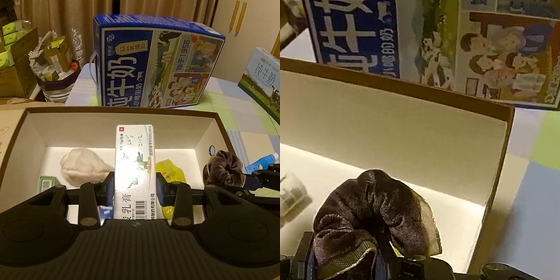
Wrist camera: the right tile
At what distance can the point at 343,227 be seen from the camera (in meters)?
0.130

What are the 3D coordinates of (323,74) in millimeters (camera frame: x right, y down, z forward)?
(-74, -51, 278)

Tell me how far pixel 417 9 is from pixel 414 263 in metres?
0.283

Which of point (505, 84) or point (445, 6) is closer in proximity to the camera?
point (445, 6)

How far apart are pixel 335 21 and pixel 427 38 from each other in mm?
93

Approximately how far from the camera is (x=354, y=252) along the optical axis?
0.380ft

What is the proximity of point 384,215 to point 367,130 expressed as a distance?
17.8 centimetres

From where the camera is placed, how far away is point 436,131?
28.1 centimetres

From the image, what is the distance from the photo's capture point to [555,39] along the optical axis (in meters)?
0.345

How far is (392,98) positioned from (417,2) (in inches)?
4.50

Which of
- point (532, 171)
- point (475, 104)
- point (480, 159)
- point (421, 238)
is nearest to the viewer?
point (421, 238)

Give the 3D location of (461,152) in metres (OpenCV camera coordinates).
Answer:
(0.032, 0.010, 0.287)

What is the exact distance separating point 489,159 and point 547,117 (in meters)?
0.164

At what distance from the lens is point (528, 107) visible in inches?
16.42

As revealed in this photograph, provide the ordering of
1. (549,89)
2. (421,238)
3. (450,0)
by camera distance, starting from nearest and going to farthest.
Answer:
1. (421,238)
2. (450,0)
3. (549,89)

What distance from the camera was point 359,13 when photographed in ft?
1.116

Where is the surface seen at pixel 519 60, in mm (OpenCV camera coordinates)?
(105, -81, 369)

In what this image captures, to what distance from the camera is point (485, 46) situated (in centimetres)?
36.1

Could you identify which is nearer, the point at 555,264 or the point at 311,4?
the point at 555,264

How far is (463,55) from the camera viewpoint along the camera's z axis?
1.218ft

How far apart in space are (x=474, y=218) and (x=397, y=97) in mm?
128

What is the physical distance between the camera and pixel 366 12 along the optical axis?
33.9 cm

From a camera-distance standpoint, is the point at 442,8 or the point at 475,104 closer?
the point at 475,104
